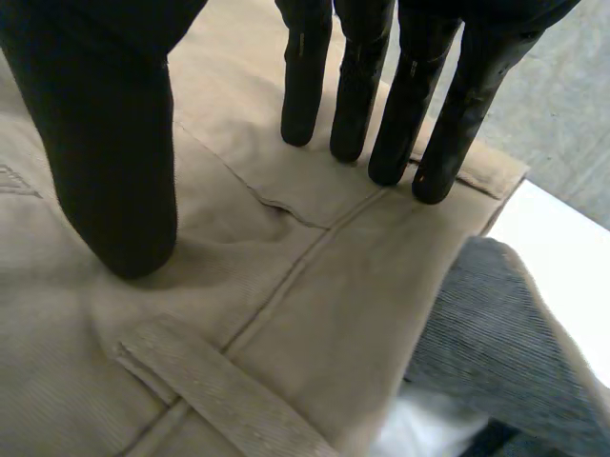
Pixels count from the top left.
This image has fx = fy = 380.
Measured from the camera, the surface at 569,256 is 378 millimeters away.
The range from the camera to the surface at 521,233 is 395 millimeters.
The surface at 511,119 has a depth from the camera of 549 millimeters.
